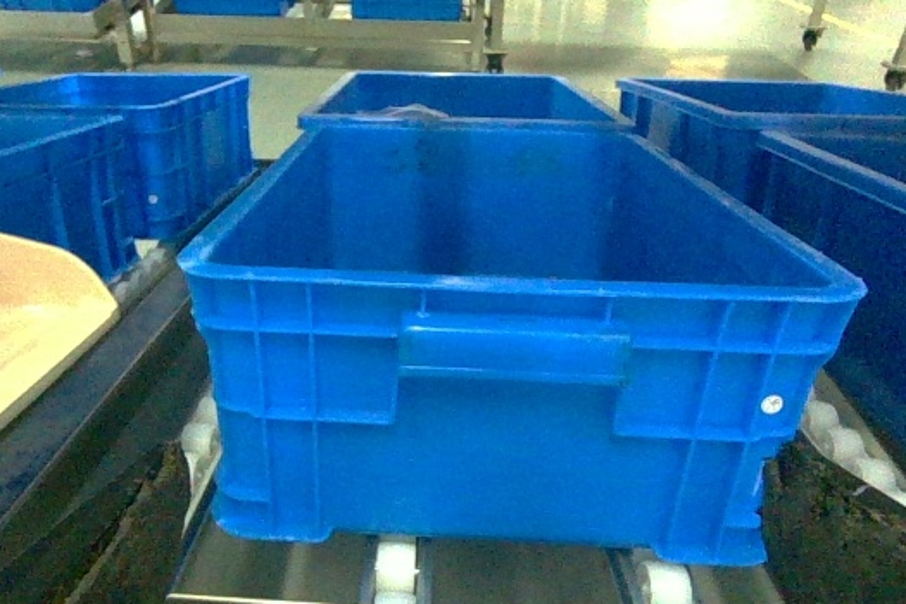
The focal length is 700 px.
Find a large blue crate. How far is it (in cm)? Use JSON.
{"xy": [496, 332], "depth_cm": 30.8}
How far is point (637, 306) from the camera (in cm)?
31.3
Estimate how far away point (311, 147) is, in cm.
64.1
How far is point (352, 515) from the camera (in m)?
0.381
